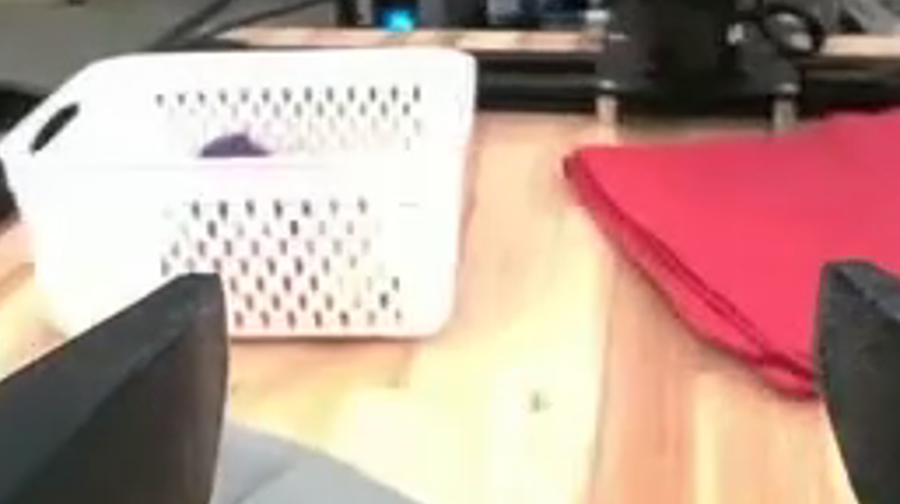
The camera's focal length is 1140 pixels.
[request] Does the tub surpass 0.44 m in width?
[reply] no
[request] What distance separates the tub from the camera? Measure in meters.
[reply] around 0.443 m
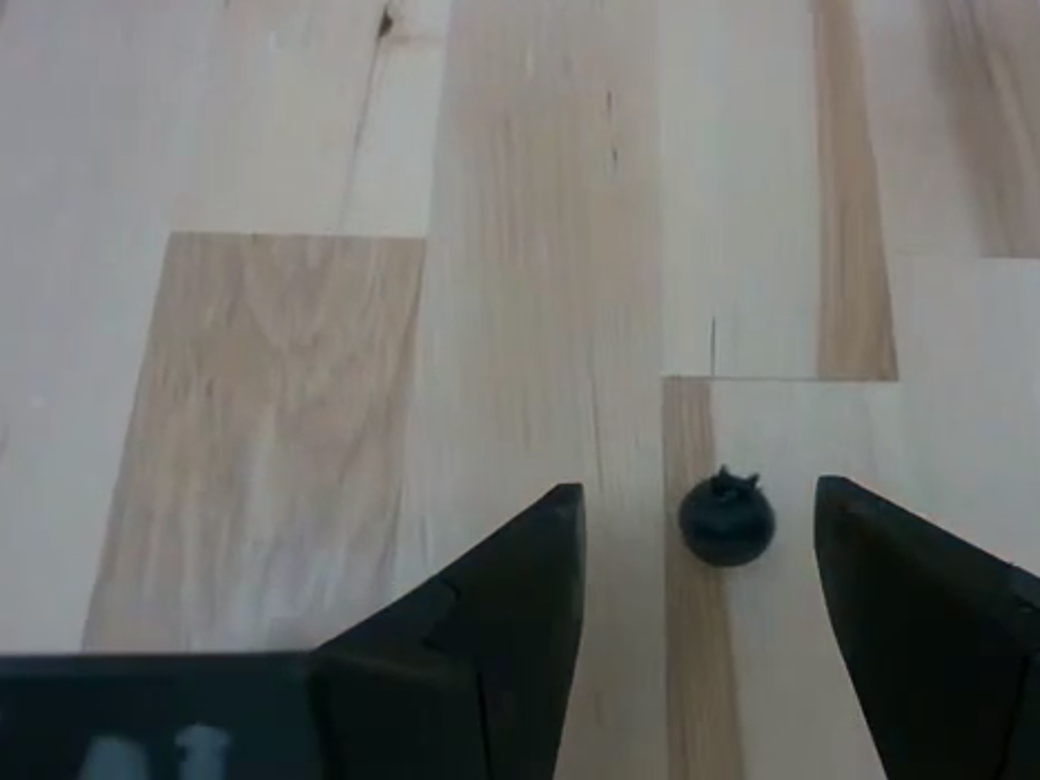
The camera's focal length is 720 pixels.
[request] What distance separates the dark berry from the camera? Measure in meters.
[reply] around 0.114 m
